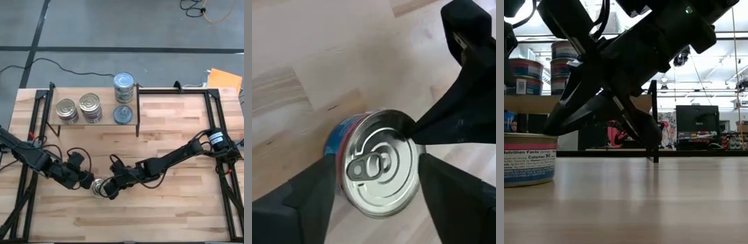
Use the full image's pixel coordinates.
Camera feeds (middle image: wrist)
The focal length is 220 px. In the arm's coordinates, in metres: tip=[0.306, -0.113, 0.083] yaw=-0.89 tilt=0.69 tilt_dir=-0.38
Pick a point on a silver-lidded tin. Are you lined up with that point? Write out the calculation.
Silver-lidded tin: at (378, 171)
Where the gripper would land if lowered straight down: (307, 144)
Error right in the picture ≈ 0.040 m
Error up in the picture ≈ -0.020 m
Picture right, in the arm's axes = (cos(yaw), sin(yaw)) = (cos(-0.89), sin(-0.89)) = (0.629, -0.777)
Picture up, in the arm's axes = (-sin(yaw), cos(yaw)) = (0.777, 0.629)
Move = error right × picture right + error up × picture up = 0.040 × (0.629, -0.777) + (-0.020) × (0.777, 0.629) = (0.010, -0.044) m
New position = tip + move = (0.306, -0.113) + (0.010, -0.044) = (0.316, -0.157) m
Length of the move = √(0.010² + (-0.044)²) = 0.045 m
Lined up (within 0.02 m)? 0.045 ≥ 0.02, so no
